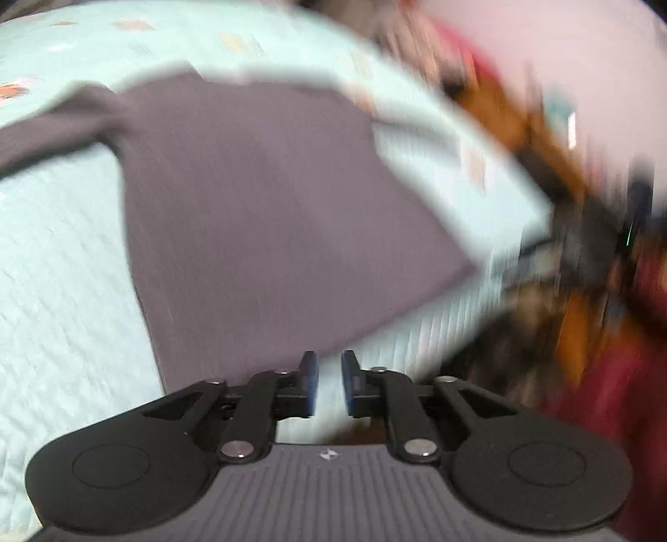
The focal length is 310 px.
Can you tell how far the surface at [261, 411] is from the camera? (in centimetres) No need to be exact. Digits only. 8
From where this photo was taken, how far away is the surface at [424, 58]? (in centimetres) No need to be exact. Digits only. 143
How much distance separates the camera from the surface at [265, 84]? (in centimetres) No need to be exact. Digits only. 46
